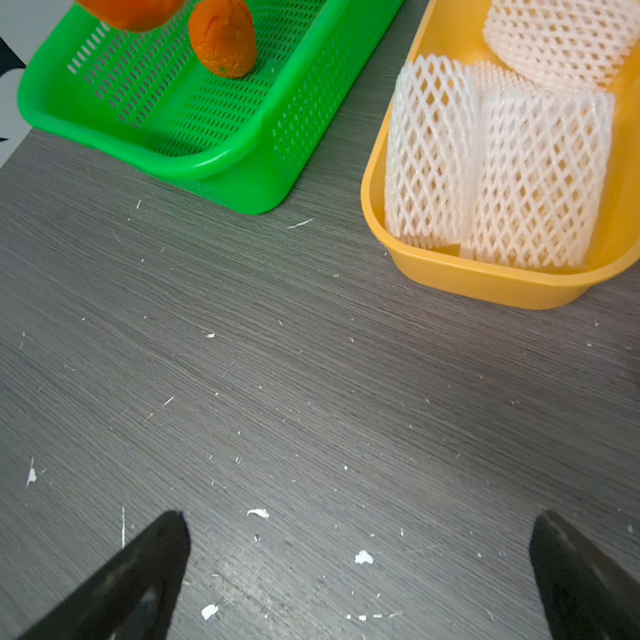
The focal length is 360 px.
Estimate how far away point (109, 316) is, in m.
0.331
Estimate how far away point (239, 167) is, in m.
0.249
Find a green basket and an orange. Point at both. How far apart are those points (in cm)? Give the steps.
Green basket: pixel (122, 92), depth ~ 35.9 cm
Orange: pixel (221, 28), depth ~ 33.6 cm
Offset in the image plane ~ 11.6 cm
Depth offset = 35.9 - 33.6 = 2.3 cm
Straight-line distance = sqrt(offset in the image plane**2 + depth offset**2) = sqrt(11.6**2 + 2.3**2) = 11.8 cm
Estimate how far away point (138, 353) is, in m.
0.310
